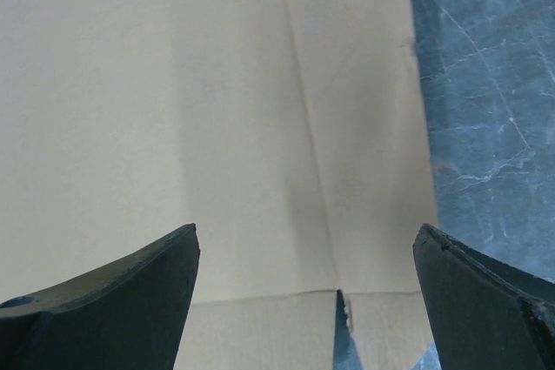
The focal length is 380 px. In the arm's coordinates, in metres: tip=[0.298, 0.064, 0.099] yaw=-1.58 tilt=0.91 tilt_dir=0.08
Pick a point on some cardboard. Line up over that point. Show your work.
Cardboard: at (166, 103)
Spot straight below the gripper: (323, 218)
Gap right in the image ≈ -0.106 m
Gap up in the image ≈ 0.077 m
Image right, in the arm's axes = (cos(yaw), sin(yaw)) = (cos(-1.58), sin(-1.58)) = (-0.009, -1.000)
Image up, in the arm's axes = (-sin(yaw), cos(yaw)) = (1.000, -0.009)
Move = gap right × image right + gap up × image up = -0.106 × (-0.009, -1.000) + 0.077 × (1.000, -0.009) = (0.078, 0.105) m
Goal = tip + move = (0.298, 0.064) + (0.078, 0.105) = (0.376, 0.169) m
Length of the move = √(0.078² + 0.105²) = 0.131 m
Lined up before the move (within 0.02 m)? 0.131 ≥ 0.02, so no
